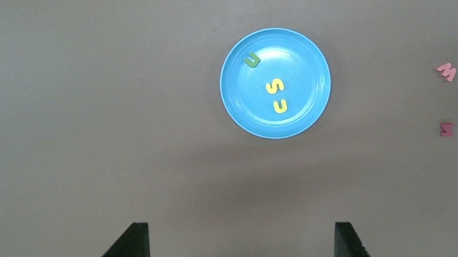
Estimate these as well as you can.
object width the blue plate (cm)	19.7
